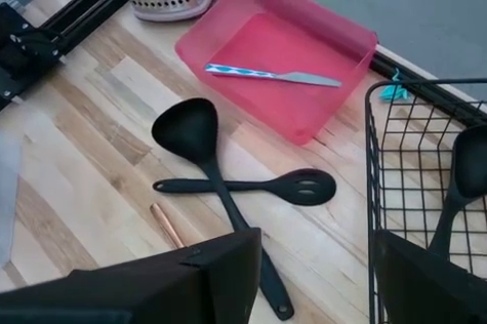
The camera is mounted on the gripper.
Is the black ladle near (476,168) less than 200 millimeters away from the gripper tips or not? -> Nope
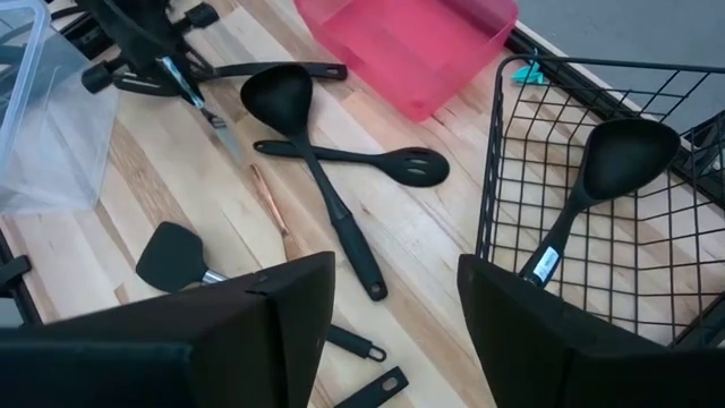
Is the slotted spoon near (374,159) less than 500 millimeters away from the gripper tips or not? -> Yep
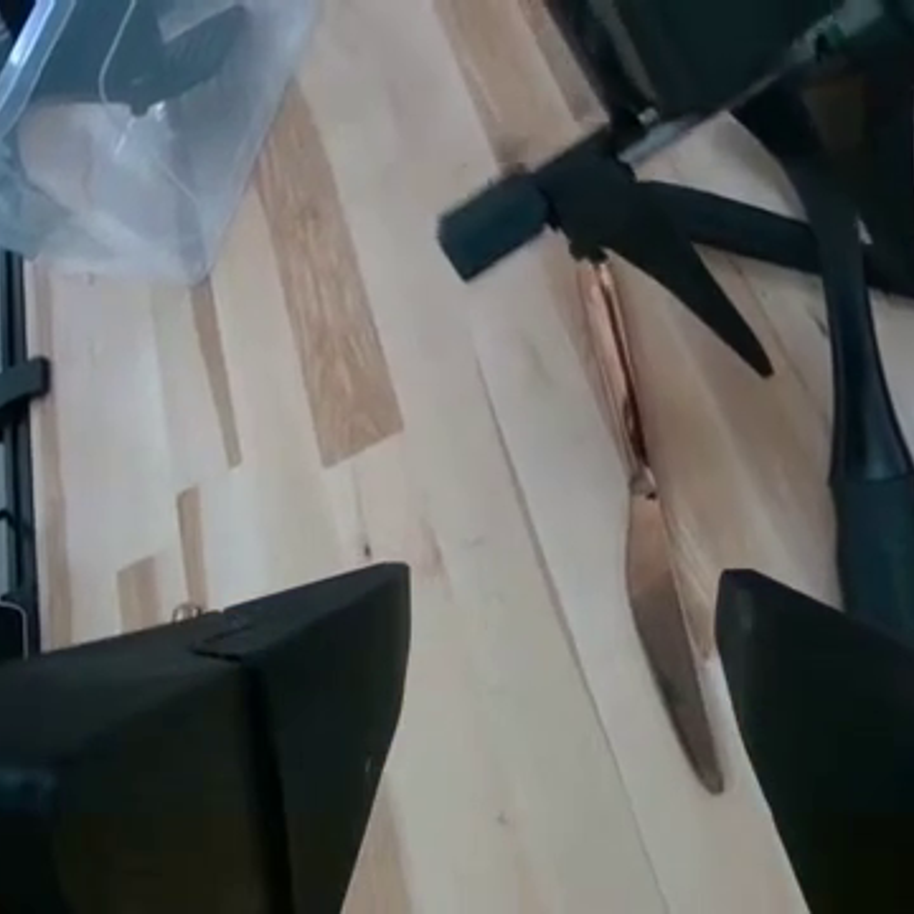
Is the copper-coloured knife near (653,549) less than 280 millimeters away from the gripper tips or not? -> Yep
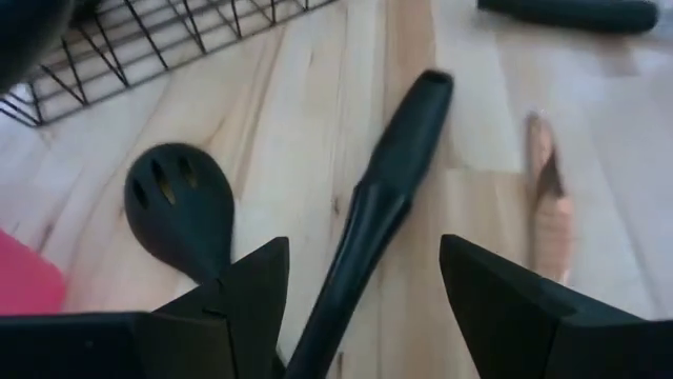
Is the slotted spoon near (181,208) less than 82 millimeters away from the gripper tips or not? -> Nope
